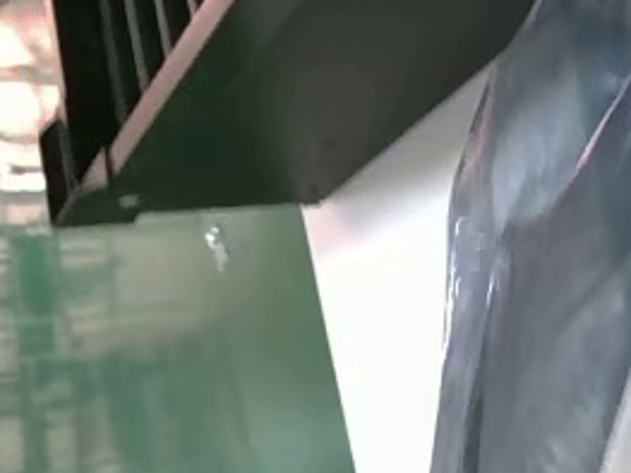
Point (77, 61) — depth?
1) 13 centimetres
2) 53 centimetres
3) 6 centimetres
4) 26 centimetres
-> 2
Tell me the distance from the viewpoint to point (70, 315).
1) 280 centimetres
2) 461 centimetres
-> 2
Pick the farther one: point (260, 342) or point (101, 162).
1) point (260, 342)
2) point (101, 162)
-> 1
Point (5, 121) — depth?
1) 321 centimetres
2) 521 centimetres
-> 2
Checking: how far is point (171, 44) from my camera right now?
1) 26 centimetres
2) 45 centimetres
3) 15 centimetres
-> 2
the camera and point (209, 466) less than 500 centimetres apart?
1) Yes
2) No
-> 1
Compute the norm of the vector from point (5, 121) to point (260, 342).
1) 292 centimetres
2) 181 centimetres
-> 1
